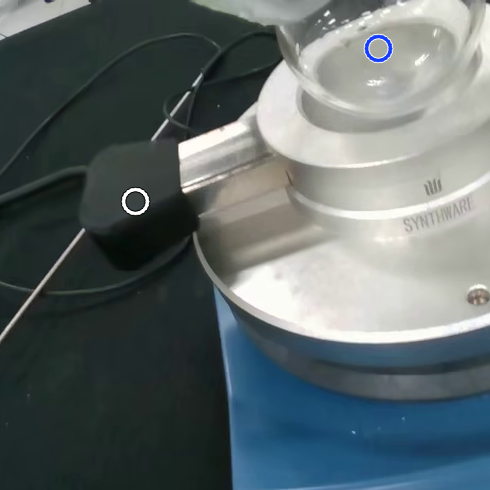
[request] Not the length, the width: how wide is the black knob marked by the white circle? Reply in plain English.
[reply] The width across the black knob marked by the white circle works out to 3.0 centimeters.
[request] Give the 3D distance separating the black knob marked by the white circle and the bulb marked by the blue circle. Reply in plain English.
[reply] Straight-line distance, the black knob marked by the white circle to the bulb marked by the blue circle: 8.0 centimeters.
